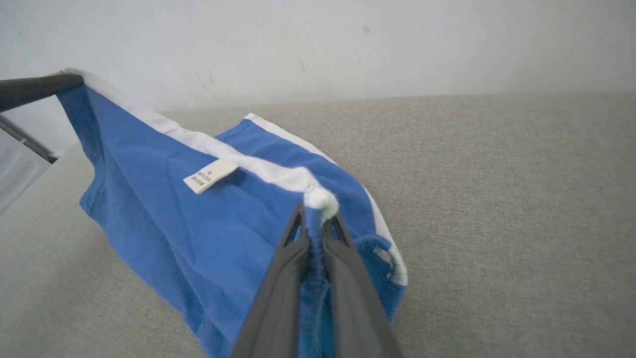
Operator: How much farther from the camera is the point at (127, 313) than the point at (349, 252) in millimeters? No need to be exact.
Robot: ~122 millimetres
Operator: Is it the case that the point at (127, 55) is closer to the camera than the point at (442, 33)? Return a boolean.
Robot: false
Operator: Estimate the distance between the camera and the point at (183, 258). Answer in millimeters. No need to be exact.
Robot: ~157 millimetres
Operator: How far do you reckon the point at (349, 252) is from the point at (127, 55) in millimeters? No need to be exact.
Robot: ~740 millimetres
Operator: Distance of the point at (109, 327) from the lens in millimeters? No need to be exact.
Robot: ~195 millimetres
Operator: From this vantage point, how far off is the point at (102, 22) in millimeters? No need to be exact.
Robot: ~501 millimetres
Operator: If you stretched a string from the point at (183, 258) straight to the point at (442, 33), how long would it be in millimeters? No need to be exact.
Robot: ~418 millimetres
